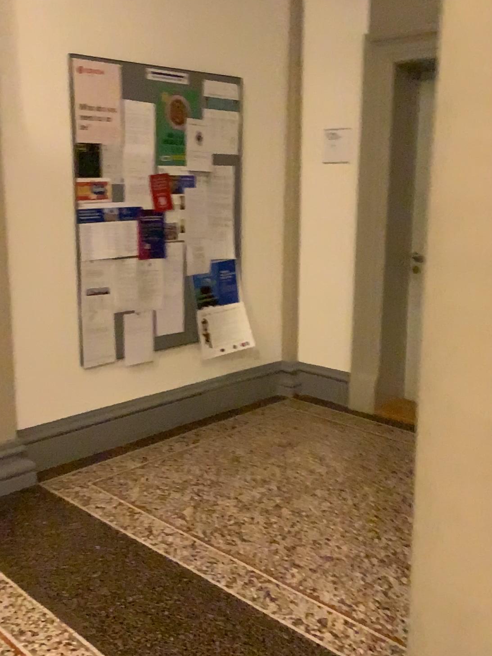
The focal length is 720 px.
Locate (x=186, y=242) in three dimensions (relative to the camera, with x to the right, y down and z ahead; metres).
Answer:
(-0.36, -0.52, 4.30)

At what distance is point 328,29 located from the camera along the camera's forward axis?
4459 millimetres

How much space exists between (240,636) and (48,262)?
82.4 inches

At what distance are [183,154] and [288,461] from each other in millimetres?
1853

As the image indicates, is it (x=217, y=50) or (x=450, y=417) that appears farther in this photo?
(x=217, y=50)

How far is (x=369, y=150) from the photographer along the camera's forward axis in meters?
4.37

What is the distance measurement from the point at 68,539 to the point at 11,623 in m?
0.58

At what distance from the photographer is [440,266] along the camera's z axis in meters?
1.40

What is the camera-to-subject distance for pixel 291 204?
15.9ft

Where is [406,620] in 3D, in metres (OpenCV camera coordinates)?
(0.35, 0.63, 1.60)

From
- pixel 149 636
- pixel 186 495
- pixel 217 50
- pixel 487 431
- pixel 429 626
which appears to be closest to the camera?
pixel 487 431

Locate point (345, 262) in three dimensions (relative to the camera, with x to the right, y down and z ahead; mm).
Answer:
(635, -419, 4587)

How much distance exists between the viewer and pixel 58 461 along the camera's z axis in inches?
148

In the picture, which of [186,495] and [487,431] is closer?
[487,431]

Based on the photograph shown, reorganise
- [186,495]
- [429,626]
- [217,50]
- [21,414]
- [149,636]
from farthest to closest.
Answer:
[217,50]
[21,414]
[186,495]
[149,636]
[429,626]

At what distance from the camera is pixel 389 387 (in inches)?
184

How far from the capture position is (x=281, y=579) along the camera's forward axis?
273cm

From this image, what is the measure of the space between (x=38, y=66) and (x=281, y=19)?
72.3 inches

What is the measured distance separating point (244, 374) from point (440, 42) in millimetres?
3577

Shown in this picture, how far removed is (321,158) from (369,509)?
2350 mm

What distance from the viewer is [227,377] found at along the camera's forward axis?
4.67 meters

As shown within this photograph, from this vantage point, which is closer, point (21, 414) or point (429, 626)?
point (429, 626)

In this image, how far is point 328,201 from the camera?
466 centimetres
